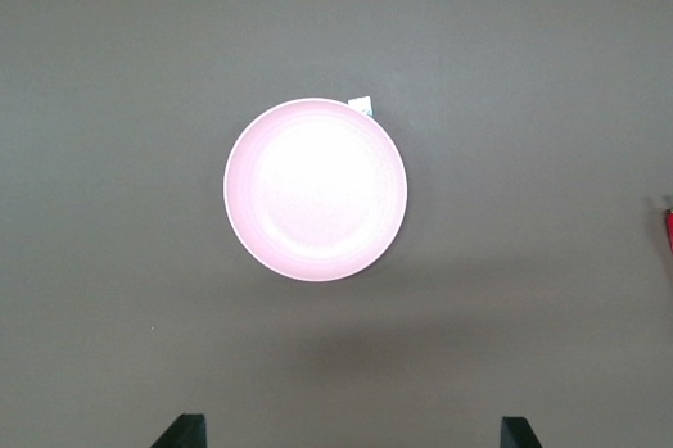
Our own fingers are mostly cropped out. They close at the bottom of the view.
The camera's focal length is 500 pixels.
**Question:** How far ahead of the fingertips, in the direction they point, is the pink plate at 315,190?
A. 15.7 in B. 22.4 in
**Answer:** A. 15.7 in

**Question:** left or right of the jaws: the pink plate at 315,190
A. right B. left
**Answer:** B. left

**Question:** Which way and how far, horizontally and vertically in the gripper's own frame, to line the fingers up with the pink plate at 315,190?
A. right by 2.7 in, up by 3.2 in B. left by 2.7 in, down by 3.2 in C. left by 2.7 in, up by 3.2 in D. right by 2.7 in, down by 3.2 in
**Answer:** C. left by 2.7 in, up by 3.2 in

